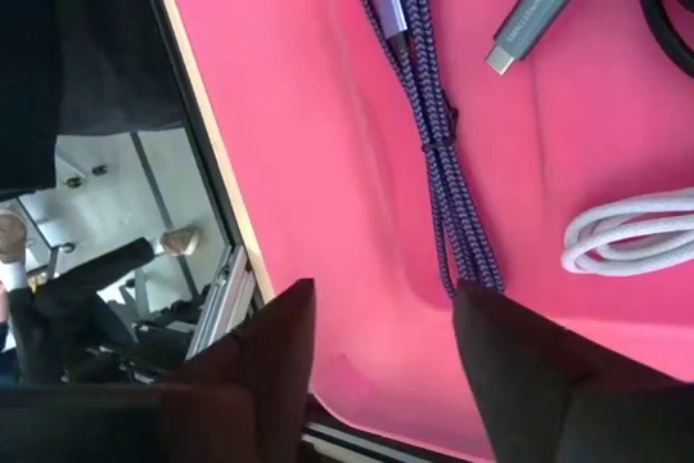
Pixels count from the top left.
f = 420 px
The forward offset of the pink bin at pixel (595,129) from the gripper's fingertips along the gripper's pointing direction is 38 millimetres.
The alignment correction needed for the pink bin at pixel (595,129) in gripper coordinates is 66 millimetres to the right and 39 millimetres up.
